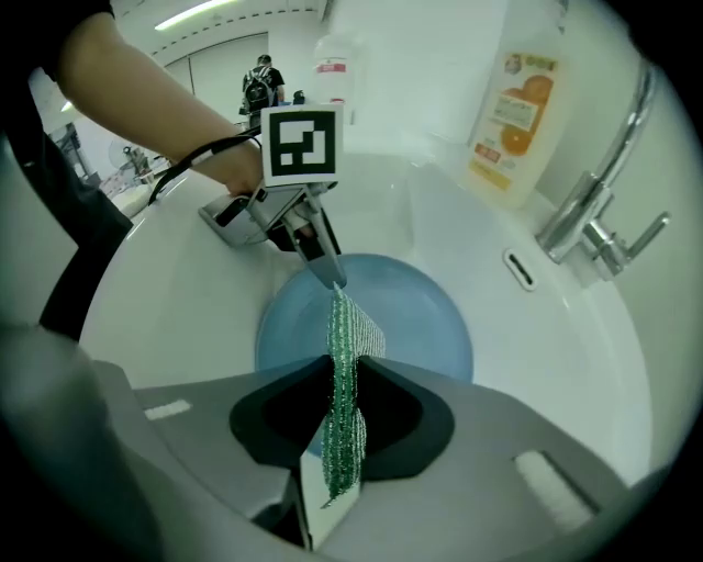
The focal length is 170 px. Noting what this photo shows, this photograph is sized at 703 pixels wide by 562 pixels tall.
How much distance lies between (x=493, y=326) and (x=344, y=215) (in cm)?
31.2

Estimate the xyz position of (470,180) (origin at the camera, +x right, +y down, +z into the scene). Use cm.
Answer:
(17.4, -14.2, 18.9)

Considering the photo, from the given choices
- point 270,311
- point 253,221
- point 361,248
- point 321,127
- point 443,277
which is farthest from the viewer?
point 361,248

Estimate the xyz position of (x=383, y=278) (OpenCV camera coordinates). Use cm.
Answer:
(4.9, 0.0, 24.3)

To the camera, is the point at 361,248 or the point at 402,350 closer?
the point at 402,350

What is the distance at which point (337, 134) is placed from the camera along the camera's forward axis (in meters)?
0.104

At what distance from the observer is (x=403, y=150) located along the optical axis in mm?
290

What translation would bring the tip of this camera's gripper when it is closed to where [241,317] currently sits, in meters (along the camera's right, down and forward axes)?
(-0.104, -0.013, 0.041)

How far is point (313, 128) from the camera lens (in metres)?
0.099

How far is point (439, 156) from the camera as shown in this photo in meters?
0.257

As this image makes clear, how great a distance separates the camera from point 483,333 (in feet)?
0.577

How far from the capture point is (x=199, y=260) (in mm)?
123

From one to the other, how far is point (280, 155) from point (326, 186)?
0.069m

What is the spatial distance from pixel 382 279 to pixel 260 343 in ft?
0.589

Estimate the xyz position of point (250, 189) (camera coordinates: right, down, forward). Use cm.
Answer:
(-10.1, -9.0, 14.1)

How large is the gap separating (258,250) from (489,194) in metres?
0.327

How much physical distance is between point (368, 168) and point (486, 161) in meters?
0.207

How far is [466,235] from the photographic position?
19.9 cm

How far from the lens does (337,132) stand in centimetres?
10.4

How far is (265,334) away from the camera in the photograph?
0.164m

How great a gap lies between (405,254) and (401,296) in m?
0.095

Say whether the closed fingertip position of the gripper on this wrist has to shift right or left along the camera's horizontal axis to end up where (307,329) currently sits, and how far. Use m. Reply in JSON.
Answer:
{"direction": "left", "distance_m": 0.047}

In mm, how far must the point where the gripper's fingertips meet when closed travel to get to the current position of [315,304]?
115

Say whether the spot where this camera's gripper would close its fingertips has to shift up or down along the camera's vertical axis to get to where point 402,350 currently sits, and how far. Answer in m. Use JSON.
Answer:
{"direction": "down", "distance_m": 0.036}

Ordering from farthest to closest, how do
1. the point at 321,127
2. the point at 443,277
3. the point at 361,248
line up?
1. the point at 361,248
2. the point at 443,277
3. the point at 321,127

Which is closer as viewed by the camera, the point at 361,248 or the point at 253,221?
the point at 253,221
